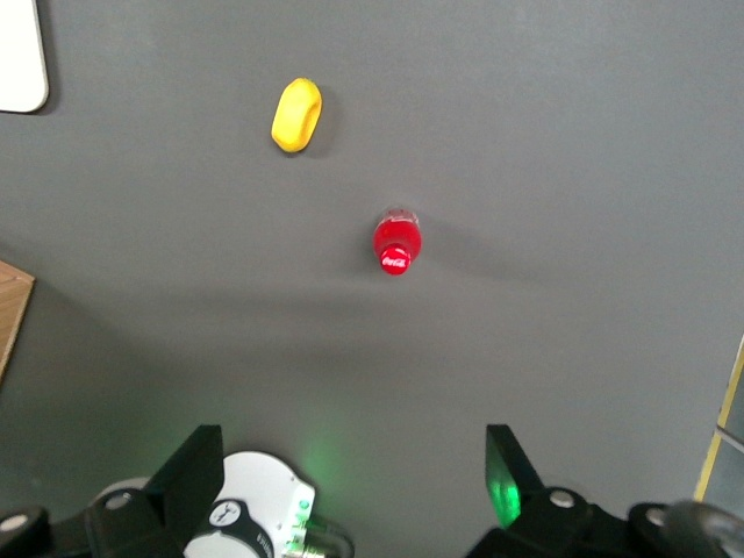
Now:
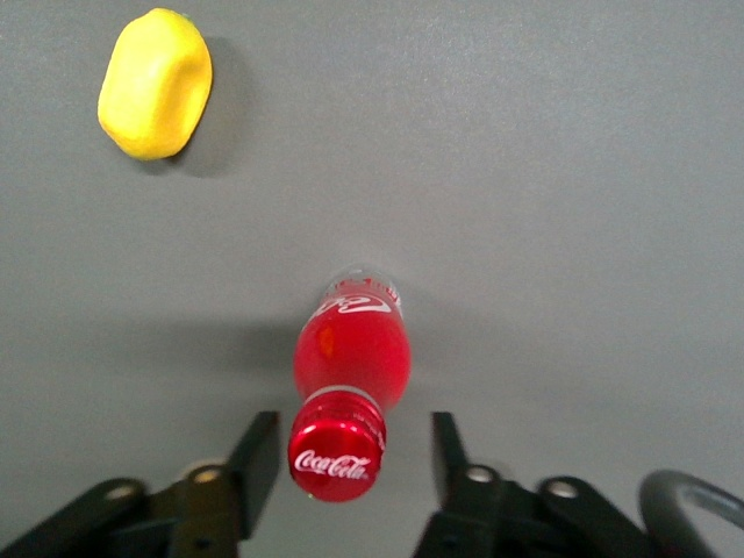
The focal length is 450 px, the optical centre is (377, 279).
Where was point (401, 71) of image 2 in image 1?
[419, 100]
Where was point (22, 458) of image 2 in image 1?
[222, 308]
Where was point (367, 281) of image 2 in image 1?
[402, 211]
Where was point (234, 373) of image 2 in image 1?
[331, 262]
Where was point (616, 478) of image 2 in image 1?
[539, 321]
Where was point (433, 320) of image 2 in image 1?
[436, 233]
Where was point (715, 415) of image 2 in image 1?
[594, 286]
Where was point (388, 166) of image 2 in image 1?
[412, 151]
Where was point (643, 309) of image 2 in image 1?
[552, 226]
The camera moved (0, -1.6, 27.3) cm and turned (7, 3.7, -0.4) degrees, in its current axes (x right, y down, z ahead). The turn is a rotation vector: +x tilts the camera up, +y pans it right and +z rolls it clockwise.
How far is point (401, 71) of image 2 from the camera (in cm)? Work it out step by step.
Same point in image 1: (419, 100)
Lens distortion: small
Without the rotation = (419, 100) rotated by (-7, -3.7, 0.4) degrees = (390, 162)
Parallax in y = 162 - 71 = 91 px
Pixels from centre = 162 - 279 = -117 px
Depth = (focal length * move down - pixels from centre * move ahead) / parallax = (450 * (-1.6) - (-117) * 27.3) / 91 = (-720 - (-3194.1)) / 91 = 2474.1 / 91 = 27.2 cm
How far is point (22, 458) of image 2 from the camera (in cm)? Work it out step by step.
Same point in image 1: (222, 308)
Lens distortion: small
Without the rotation = (222, 308) rotated by (-7, -3.7, 0.4) degrees = (186, 364)
Parallax in x = 186 - 22 = 164 px
Pixels from centre = 186 - 377 = -191 px
Depth = (focal length * move right - pixels from centre * move ahead) / parallax = (450 * 0 - (-191) * 27.3) / 164 = (0 - (-5214.3)) / 164 = 5214.3 / 164 = 31.8 cm
